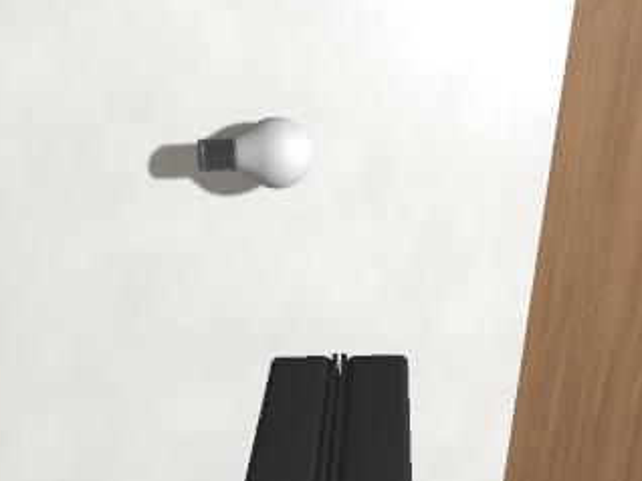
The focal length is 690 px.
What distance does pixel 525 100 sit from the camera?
0.290 m

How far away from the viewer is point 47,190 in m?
0.247

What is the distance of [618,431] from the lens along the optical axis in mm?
1517

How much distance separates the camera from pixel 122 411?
10.98 inches

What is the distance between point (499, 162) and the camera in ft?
0.970

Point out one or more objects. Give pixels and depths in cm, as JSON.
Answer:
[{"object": "bulb", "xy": [261, 152], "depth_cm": 24.0}]

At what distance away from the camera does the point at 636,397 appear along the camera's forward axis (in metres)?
1.503
